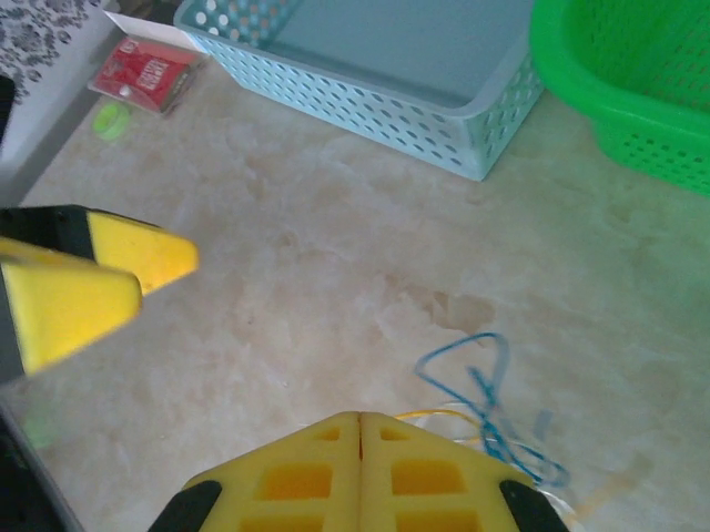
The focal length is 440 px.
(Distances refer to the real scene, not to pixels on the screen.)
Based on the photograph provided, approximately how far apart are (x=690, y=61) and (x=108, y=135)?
52.8 cm

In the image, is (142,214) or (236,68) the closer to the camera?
(236,68)

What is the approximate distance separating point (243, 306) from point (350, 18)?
0.918 ft

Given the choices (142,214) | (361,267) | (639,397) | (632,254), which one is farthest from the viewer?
(142,214)

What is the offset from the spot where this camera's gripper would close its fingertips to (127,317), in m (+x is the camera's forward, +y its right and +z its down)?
(0.056, -0.079, -0.019)

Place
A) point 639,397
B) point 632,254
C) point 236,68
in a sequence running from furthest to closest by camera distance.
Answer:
1. point 236,68
2. point 632,254
3. point 639,397

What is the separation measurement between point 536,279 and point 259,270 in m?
0.20

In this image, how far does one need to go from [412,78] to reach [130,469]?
370 mm

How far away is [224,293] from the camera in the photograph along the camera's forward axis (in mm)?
346

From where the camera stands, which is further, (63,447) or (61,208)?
(63,447)

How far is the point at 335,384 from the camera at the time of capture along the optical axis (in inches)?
11.23

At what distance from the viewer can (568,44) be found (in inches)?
8.13

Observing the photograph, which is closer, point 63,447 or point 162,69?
point 63,447

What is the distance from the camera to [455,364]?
10.28 inches

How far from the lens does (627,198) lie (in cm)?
25.6

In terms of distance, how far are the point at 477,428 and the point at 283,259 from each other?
18.2cm

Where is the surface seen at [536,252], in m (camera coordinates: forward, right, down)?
(0.266, 0.111, -0.011)

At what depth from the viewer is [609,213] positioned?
0.844ft

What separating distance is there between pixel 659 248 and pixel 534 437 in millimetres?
126

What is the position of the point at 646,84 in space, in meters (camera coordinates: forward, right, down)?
(0.269, 0.181, -0.116)

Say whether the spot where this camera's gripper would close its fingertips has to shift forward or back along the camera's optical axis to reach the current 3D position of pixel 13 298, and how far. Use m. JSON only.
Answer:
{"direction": "forward", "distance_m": 0.031}

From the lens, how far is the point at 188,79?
18.08 inches

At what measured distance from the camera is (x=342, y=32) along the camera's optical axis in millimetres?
397

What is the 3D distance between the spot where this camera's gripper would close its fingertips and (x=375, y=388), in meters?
0.19

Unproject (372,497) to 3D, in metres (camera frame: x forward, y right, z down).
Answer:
(0.060, 0.002, 0.031)

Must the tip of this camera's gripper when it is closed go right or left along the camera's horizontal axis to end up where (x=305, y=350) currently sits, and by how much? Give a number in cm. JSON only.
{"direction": "left", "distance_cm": 3.5}

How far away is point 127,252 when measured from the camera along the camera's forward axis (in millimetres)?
243
